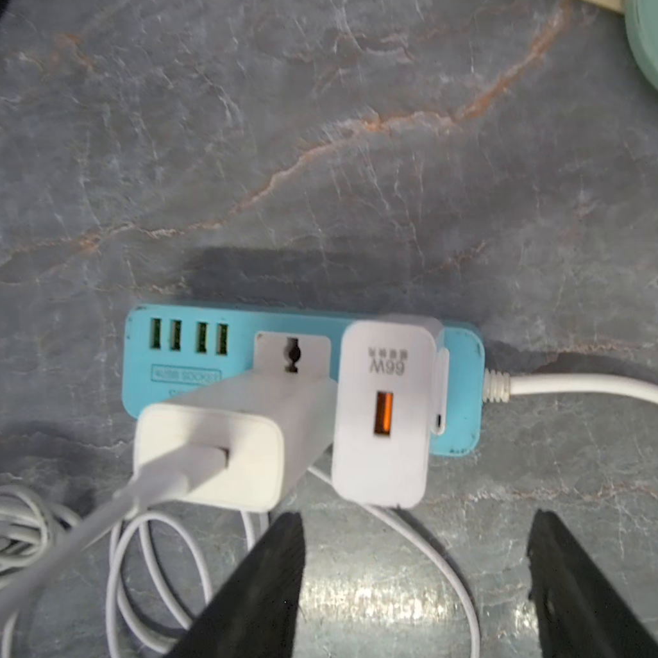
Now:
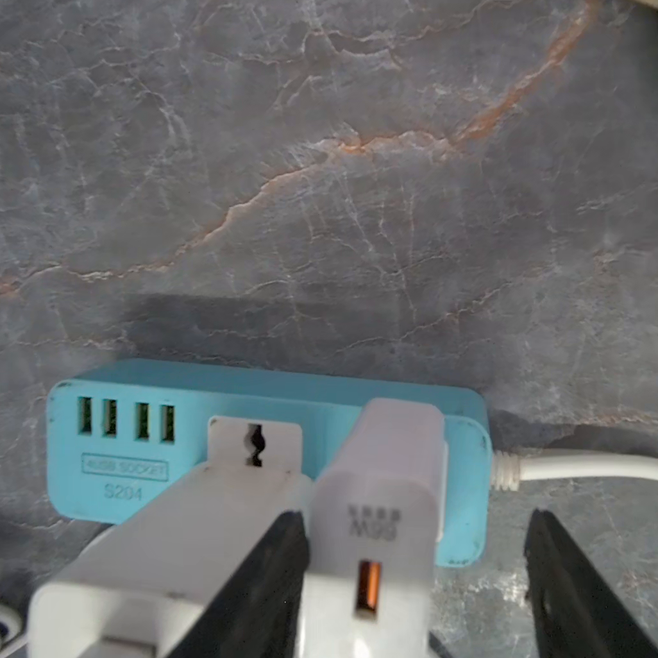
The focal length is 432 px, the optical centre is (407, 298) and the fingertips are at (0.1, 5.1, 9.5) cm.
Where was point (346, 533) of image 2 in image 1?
[367, 370]
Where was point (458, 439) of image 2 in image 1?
[456, 346]
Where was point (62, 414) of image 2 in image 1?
[137, 332]
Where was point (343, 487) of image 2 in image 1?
[364, 336]
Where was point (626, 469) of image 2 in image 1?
[602, 385]
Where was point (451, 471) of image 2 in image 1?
[451, 373]
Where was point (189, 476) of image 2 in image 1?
[239, 375]
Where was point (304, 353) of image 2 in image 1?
[331, 294]
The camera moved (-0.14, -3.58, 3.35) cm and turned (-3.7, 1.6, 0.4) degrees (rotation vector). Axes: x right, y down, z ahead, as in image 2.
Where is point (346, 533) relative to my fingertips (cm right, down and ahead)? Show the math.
Match in image 1: (367, 370)
Lens distortion: small
With the camera's turn undone = (367, 370) rotated by (3.7, -1.6, -0.4) degrees = (356, 342)
Shift in y = 342 - 533 = -191 px
Pixels from centre = 342 - 298 = 44 px
Depth = (focal length × move down - pixels from centre × move ahead) / shift = (432 × (-3.58) - 44 × 3.35) / (-191) = (-1546.56 - 147.4) / (-191) = -1693.96 / (-191) = 8.9 cm
Right of the camera ≈ -1.3 cm
Down from the camera ≈ 4.5 cm
Offset = (right, down, depth) - fingertips = (-1.3, 4.5, 8.9) - (0.1, 5.1, 9.5) = (-1.4, -0.6, -0.6) cm
If I closed now, would that point be between the fingertips? yes
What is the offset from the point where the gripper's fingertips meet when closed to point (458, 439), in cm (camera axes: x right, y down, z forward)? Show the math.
Match in image 1: (456, 346)
Lens distortion: small
With the camera's turn undone = (456, 346) rotated by (3.7, -1.6, -0.4) degrees = (444, 318)
Shift in y = 318 - 439 = -121 px
Pixels from centre = 318 - 298 = 20 px
Depth = (focal length × move down - pixels from centre × move ahead) / shift = (432 × (-3.58) - 20 × 3.35) / (-121) = (-1546.56 - 67) / (-121) = -1613.56 / (-121) = 13.3 cm
Right of the camera ≈ 1.6 cm
Down from the camera ≈ 4.1 cm
Offset = (right, down, depth) - fingertips = (1.6, 4.1, 13.3) - (0.1, 5.1, 9.5) = (1.5, -1.0, 3.8) cm
If I closed now, would that point be between the fingertips? no
